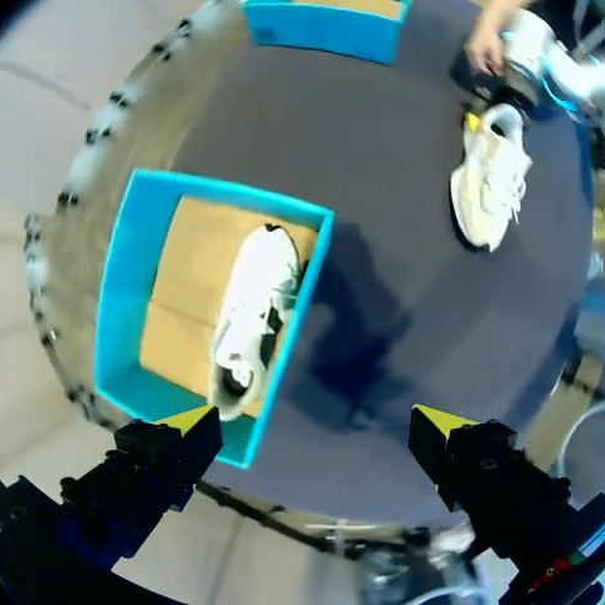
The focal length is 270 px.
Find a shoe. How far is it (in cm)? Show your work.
Pixel: (264, 280)
Edges: (220, 314), (277, 331)
Size in the image = sqrt((277 - 220)^2 + (331 - 314)^2) = 59 px
True size: about 8.4 cm
Distance = focal length * true size / size in the image = 270 * 8.4 / 59 = 38.4 cm
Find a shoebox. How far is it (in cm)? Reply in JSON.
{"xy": [183, 226], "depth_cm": 42.1}
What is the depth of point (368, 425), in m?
0.466
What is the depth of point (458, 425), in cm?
7.5
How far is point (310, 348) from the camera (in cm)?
44.9
